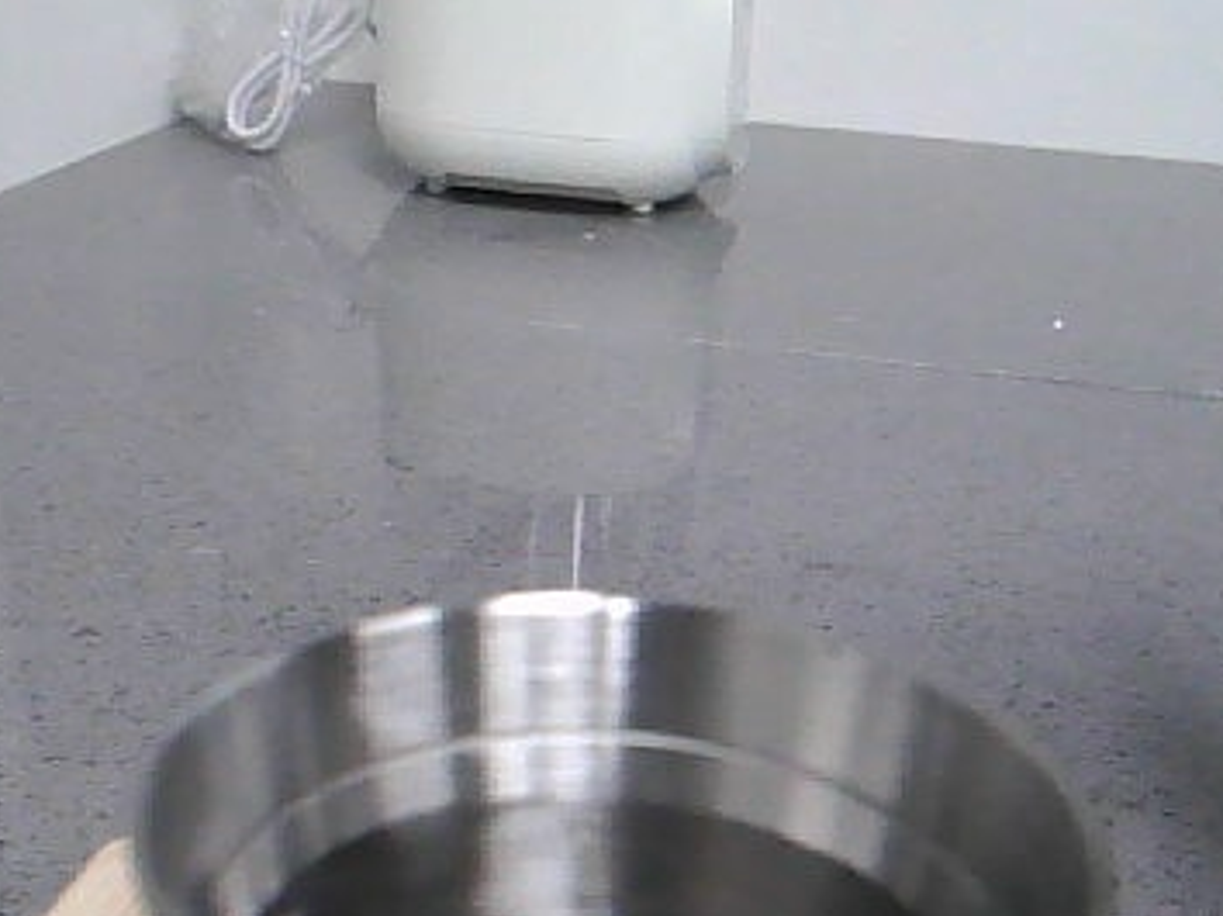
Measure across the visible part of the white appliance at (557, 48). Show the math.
Actual span ~ 20.5 cm
Edge pixels: (381, 48), (747, 48)
Apparent span = 747 - 381 = 366 px
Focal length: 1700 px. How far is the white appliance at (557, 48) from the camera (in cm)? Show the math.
Depth = focal length * actual span / apparent span = 1700 * 20.5 / 366 = 95.2 cm
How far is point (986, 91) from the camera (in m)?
1.247
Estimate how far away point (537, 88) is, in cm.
92.8
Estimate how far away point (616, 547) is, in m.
0.541
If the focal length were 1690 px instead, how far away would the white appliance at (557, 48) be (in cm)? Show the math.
Depth = focal length * actual span / apparent span = 1690 * 20.5 / 366 = 94.7 cm
